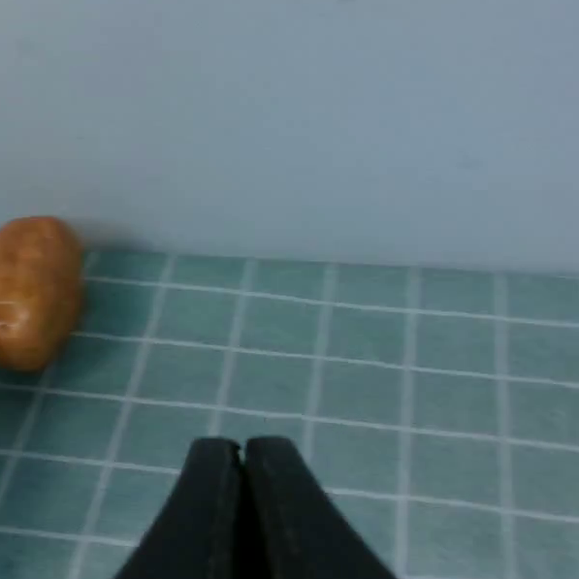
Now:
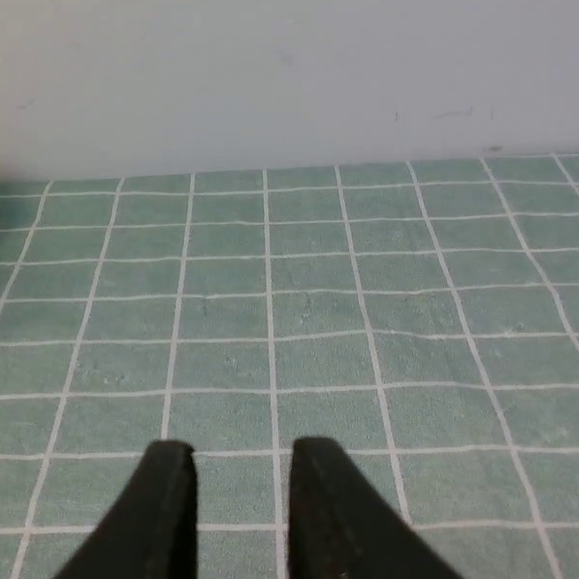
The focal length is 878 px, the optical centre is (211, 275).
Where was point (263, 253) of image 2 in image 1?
[400, 422]
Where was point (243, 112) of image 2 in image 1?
[393, 215]
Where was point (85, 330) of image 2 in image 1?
hidden
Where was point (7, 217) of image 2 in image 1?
[121, 316]
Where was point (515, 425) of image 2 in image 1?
out of view
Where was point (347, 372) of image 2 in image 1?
out of view
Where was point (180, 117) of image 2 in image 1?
[318, 213]
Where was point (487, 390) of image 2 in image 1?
out of view
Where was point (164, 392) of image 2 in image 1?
out of view
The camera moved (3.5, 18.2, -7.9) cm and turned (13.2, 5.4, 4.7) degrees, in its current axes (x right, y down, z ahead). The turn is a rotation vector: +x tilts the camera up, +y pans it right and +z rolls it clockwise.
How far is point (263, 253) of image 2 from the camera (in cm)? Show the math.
In image 1: (400, 422)
Lens distortion: small
Corrected for the turn = (400, 422) rotated by (-13.2, -5.4, -4.7) degrees = (345, 624)
Shift in y = 624 − 253 = 371 px
Pixels from centre = 624 − 275 = 349 px
Depth = (focal length × move down − pixels from centre × move ahead) ÷ shift = (878 × 18.2 − 349 × (-7.9)) ÷ 371 = (15979.6 − (-2757.1)) ÷ 371 = 18736.7 ÷ 371 = 50.5 cm
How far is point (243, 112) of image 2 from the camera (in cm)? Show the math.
In image 1: (393, 215)
Lens distortion: small
Corrected for the turn = (393, 215) rotated by (-13.2, -5.4, -4.7) degrees = (312, 407)
Shift in y = 407 − 112 = 295 px
Pixels from centre = 407 − 275 = 132 px
Depth = (focal length × move down − pixels from centre × move ahead) ÷ shift = (878 × 18.2 − 132 × (-7.9)) ÷ 295 = (15979.6 − (-1042.8)) ÷ 295 = 17022.4 ÷ 295 = 57.7 cm
